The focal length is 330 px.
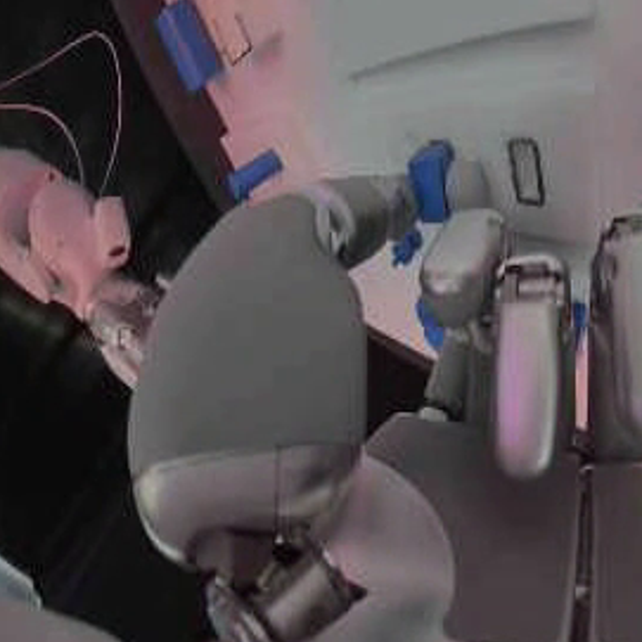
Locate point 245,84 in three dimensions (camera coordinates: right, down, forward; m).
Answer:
(-0.066, -0.140, 0.220)

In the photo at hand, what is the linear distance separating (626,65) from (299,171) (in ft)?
0.722

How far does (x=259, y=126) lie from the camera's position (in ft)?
0.807

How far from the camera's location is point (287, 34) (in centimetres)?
14.7

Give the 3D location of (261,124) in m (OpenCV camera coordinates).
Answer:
(-0.053, -0.122, 0.239)

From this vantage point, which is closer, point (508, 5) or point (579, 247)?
point (508, 5)

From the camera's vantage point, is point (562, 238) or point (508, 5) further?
point (562, 238)

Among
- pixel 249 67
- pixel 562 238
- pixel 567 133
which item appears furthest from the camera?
pixel 249 67

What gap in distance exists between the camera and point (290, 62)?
16.1 centimetres

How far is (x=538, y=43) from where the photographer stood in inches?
2.52

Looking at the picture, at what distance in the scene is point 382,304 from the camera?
314 mm

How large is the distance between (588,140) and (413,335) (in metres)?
0.249

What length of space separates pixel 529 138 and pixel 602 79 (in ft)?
0.099

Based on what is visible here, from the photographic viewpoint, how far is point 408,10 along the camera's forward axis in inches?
3.30

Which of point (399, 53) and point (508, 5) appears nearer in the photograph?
point (508, 5)

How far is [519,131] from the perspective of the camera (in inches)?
3.28

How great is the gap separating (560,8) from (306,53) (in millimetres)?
129

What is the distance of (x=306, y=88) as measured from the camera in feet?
0.547

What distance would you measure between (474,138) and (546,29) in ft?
0.141

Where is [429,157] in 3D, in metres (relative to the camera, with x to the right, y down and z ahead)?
(0.040, -0.049, 0.110)

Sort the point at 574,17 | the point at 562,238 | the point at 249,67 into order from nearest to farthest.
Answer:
1. the point at 574,17
2. the point at 562,238
3. the point at 249,67

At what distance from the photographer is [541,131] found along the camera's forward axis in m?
0.077

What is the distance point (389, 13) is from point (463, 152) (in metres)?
0.052
